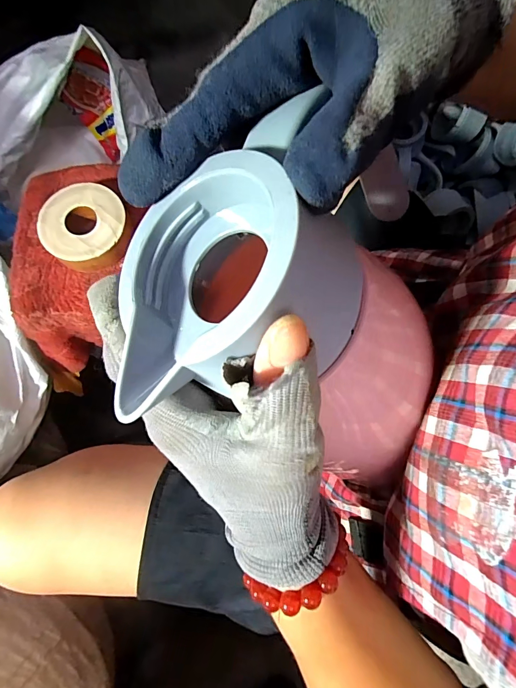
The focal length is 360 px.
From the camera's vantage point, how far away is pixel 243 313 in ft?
0.366

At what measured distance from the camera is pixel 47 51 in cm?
62.9

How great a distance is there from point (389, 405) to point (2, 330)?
47.5 cm

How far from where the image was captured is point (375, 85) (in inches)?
4.85

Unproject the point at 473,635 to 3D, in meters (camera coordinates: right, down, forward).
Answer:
(0.093, 0.126, 0.154)

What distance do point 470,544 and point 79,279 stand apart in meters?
0.439

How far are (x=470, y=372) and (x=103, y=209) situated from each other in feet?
1.333

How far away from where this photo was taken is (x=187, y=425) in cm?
14.8

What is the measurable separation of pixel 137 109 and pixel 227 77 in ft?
2.540

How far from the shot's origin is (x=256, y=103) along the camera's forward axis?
134 mm

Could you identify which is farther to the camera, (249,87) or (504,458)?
(504,458)

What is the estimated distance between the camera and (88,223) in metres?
0.444

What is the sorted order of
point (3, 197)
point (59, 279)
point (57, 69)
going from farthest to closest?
point (3, 197), point (57, 69), point (59, 279)

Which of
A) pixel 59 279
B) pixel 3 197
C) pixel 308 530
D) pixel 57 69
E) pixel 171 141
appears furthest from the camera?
pixel 3 197

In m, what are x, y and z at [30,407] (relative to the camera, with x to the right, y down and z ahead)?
(-0.299, 0.083, 0.470)

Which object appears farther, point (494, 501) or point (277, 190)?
point (494, 501)

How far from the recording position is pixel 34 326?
0.427m

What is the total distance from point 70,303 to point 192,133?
34.5cm

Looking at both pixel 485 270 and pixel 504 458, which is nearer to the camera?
pixel 504 458

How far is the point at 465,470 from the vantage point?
16.2cm

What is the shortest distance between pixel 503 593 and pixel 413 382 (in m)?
0.096

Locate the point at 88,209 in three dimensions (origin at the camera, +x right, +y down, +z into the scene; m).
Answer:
(-0.202, -0.160, 0.425)

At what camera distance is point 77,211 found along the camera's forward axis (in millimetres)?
422
